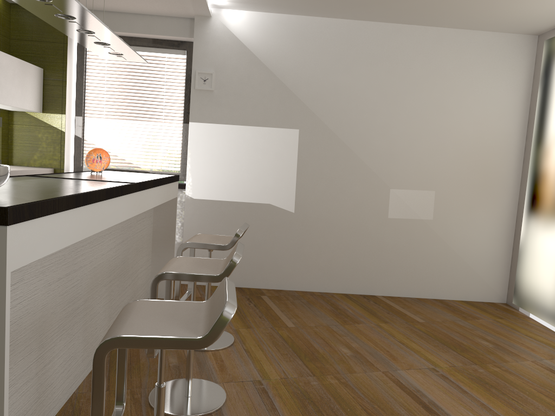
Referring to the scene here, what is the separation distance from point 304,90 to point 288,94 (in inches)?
6.5

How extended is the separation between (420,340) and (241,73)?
2950 millimetres

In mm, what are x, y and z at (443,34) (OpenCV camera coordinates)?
(1645, -1725, 4774)

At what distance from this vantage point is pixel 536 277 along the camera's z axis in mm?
4534

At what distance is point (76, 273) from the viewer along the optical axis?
99.1 inches

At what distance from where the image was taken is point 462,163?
16.1 feet

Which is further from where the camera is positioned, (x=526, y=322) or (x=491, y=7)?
(x=526, y=322)

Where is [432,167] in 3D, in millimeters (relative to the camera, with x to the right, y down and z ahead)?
(1579, -412, 4904)

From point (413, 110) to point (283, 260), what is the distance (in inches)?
79.1

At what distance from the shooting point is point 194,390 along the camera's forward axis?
269 centimetres

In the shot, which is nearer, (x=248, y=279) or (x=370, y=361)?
(x=370, y=361)

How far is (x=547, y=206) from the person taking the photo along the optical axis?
175 inches

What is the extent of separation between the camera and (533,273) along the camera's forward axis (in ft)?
15.1

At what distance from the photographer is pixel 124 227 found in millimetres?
3398

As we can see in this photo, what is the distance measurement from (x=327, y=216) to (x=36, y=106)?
3.05 meters

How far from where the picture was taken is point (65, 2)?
7.38 ft

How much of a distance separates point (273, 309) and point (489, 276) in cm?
238

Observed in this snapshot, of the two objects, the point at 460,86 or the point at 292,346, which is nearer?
the point at 292,346

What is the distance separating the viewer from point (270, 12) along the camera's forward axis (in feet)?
15.3

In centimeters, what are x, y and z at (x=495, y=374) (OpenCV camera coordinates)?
(147, 112, 323)

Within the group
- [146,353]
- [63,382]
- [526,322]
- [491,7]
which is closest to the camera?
[63,382]

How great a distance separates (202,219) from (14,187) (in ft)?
9.30

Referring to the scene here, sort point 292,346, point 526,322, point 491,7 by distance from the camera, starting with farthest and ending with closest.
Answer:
1. point 526,322
2. point 491,7
3. point 292,346
